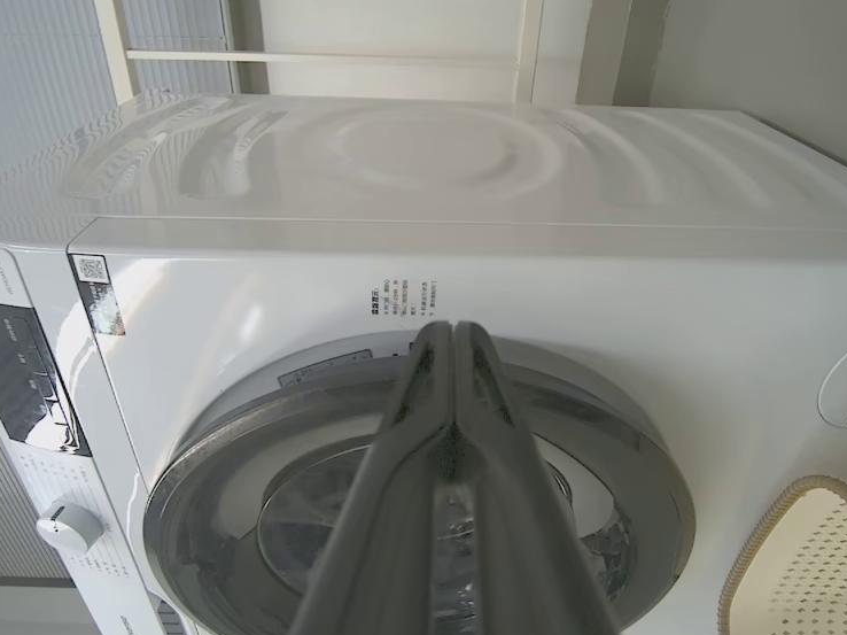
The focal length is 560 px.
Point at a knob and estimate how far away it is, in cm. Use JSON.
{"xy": [70, 528], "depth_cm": 41.1}
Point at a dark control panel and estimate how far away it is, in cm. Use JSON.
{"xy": [6, 361], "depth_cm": 35.9}
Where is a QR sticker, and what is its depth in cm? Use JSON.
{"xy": [92, 275], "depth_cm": 33.1}
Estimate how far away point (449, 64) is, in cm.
106.9
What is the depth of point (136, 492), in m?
0.41
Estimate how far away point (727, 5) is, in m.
0.80
